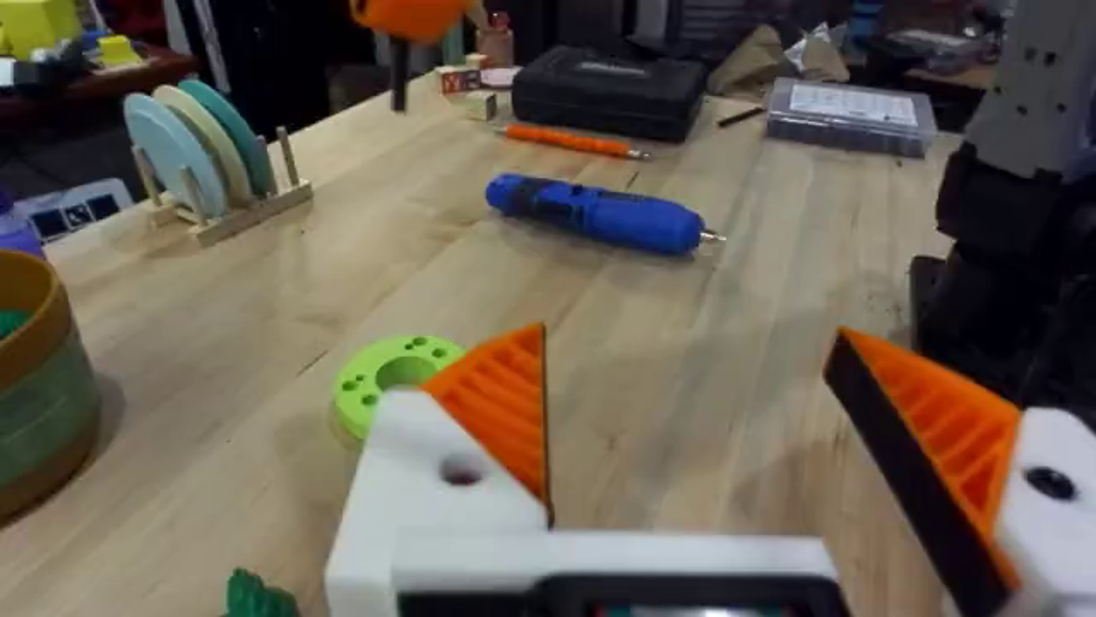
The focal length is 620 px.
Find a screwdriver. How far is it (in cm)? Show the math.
Position in the image: (625, 220)
Endpoints: (487, 192), (725, 238)
Apparent span = sqrt((725 - 487)^2 + (238 - 192)^2) = 242 px
True span ≈ 22.7 cm
Depth = focal length * true span / apparent span = 620 * 22.7 / 242 = 58.2 cm
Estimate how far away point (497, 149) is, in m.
0.754
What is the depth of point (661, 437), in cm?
38.1
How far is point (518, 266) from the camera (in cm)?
53.8
